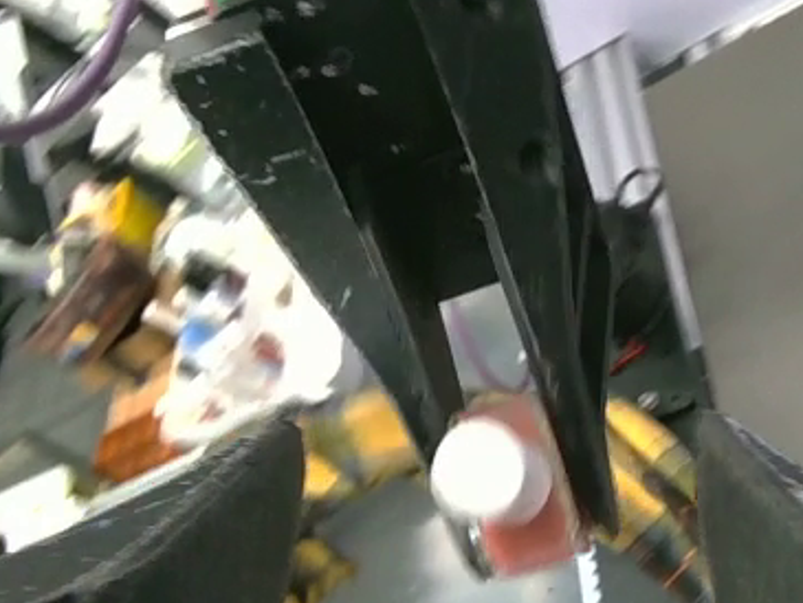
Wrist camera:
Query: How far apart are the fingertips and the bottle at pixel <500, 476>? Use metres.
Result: 0.008 m
